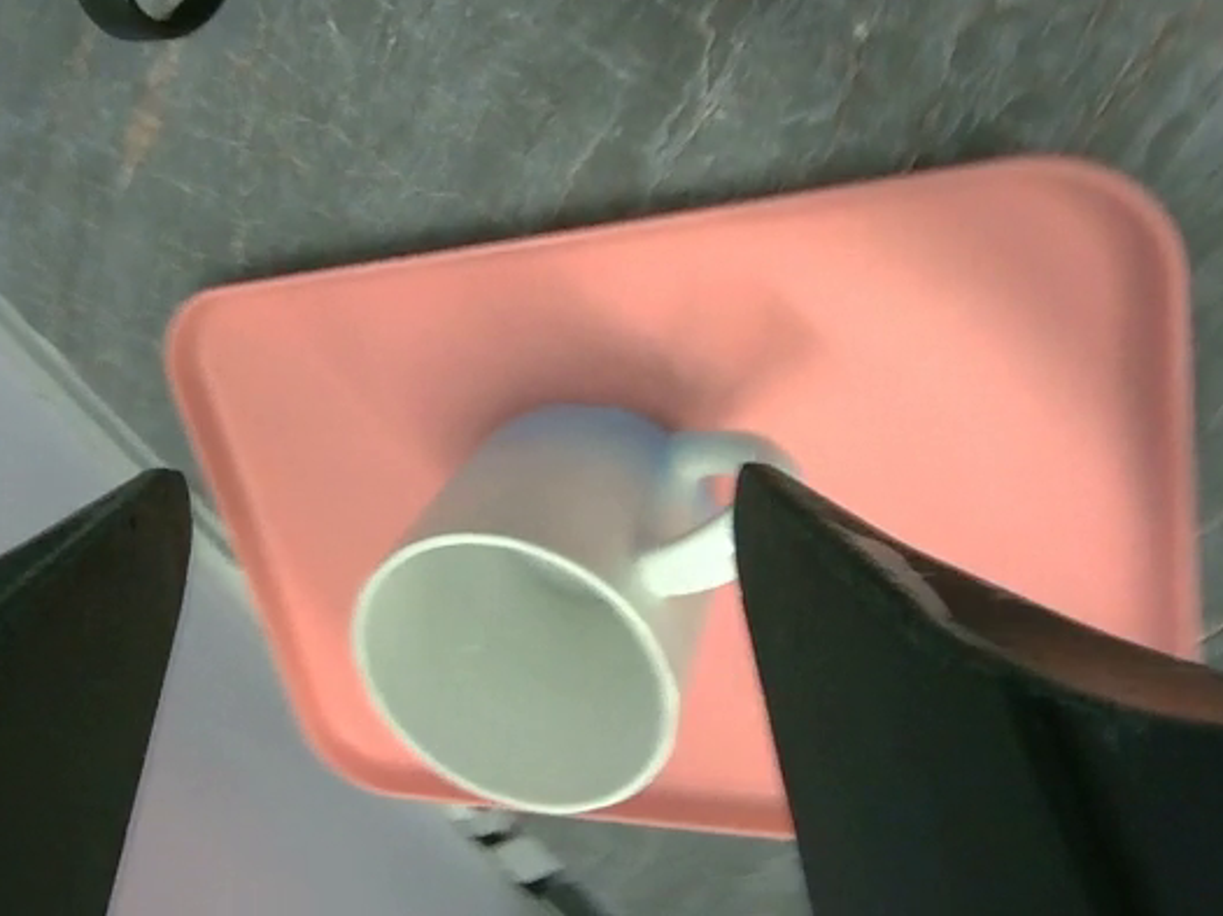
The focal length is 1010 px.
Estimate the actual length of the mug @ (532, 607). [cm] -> 11.7 centimeters
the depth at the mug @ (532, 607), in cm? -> 30.2 centimeters
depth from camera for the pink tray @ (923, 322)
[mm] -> 269 millimeters
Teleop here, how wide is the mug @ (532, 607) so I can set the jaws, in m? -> 0.074 meters
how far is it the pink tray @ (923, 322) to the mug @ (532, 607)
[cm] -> 13.7 centimeters
